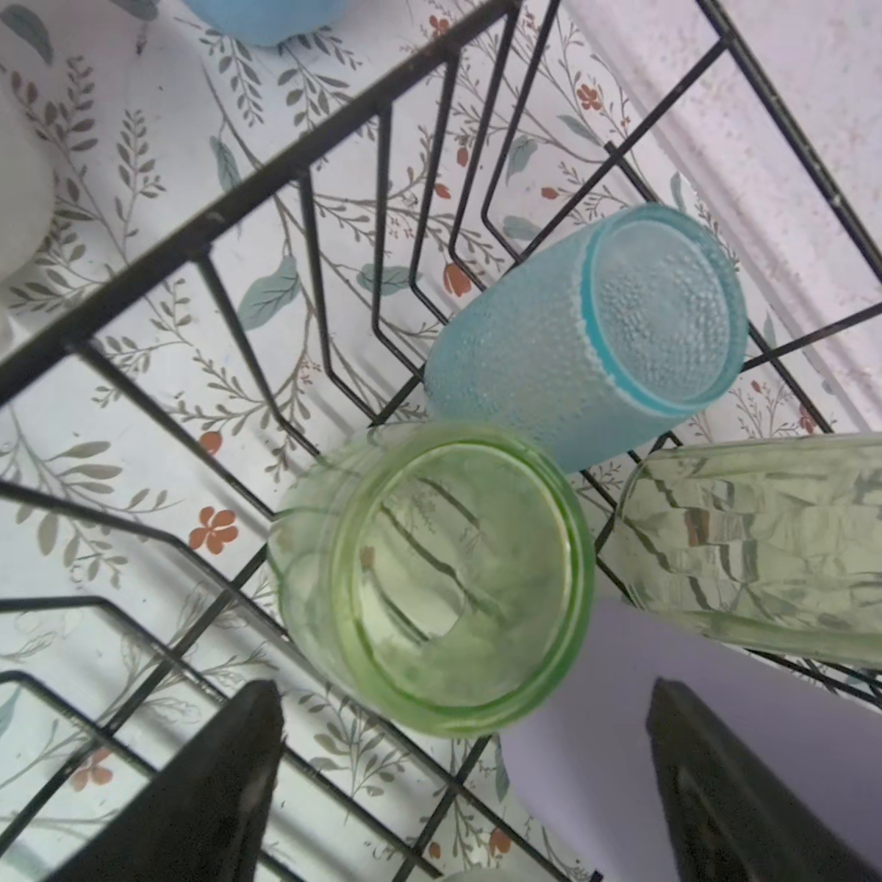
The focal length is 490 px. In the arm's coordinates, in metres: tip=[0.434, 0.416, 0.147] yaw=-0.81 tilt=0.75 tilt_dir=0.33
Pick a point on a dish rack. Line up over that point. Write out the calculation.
Dish rack: at (224, 223)
Where the gripper would land: (355, 618)
Offset right in the image ≈ -0.049 m
Offset up in the image ≈ 0.085 m
Image right, in the arm's axes = (cos(yaw), sin(yaw)) = (cos(-0.81), sin(-0.81)) = (0.689, -0.724)
Image up, in the arm's axes = (-sin(yaw), cos(yaw)) = (0.724, 0.689)
Move = offset right · image right + offset up · image up = -0.049 · (0.689, -0.724) + 0.085 · (0.724, 0.689) = (0.028, 0.094) m
Target = tip + move = (0.434, 0.416) + (0.028, 0.094) = (0.462, 0.510) m
Distance to move = √(0.028² + 0.094²) = 0.098 m
Already lined up (within 0.02 m)? 0.098 ≥ 0.02, so no
